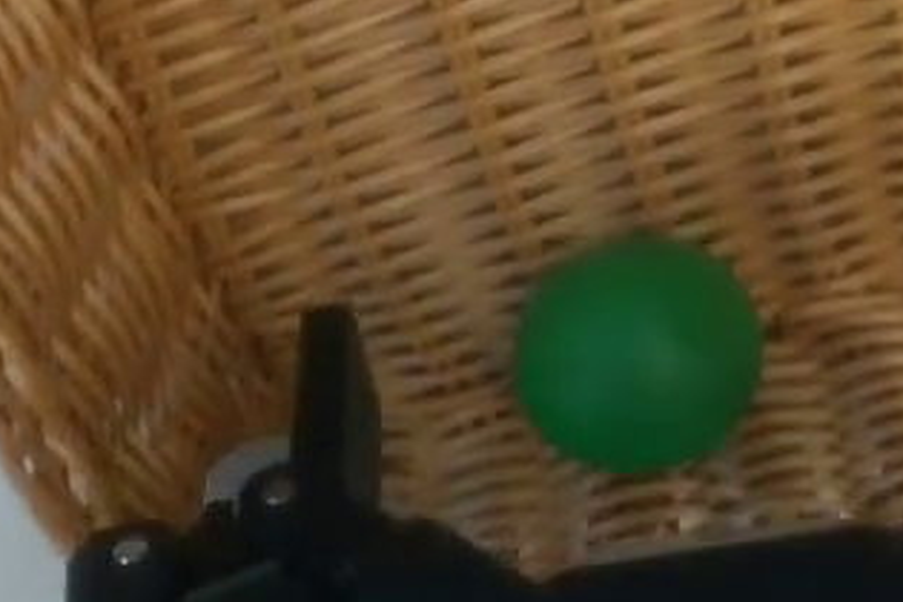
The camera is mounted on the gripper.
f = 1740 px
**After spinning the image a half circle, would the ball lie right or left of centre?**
left

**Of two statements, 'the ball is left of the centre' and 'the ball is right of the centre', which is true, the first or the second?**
the second

